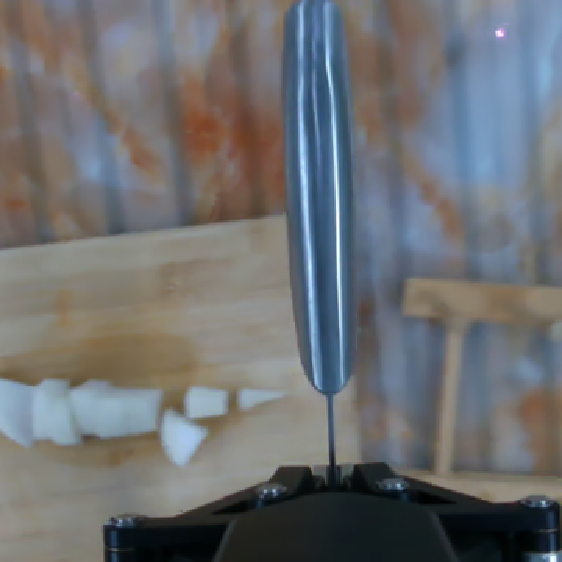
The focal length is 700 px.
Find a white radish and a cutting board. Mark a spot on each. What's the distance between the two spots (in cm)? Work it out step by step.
White radish: pixel (181, 434), depth ≈ 38.4 cm
Cutting board: pixel (136, 309), depth ≈ 39.2 cm
Offset in the image plane ≈ 7.3 cm
Depth offset = 39.2 - 38.4 = 0.8 cm
Total distance = sqrt(offset in the image plane^2 + depth offset^2) = sqrt(7.3^2 + 0.8^2) = 7.3 cm
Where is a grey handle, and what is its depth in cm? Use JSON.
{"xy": [317, 67], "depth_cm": 16.1}
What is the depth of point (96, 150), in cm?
39.9
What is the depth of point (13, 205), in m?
0.401
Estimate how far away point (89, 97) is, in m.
0.396
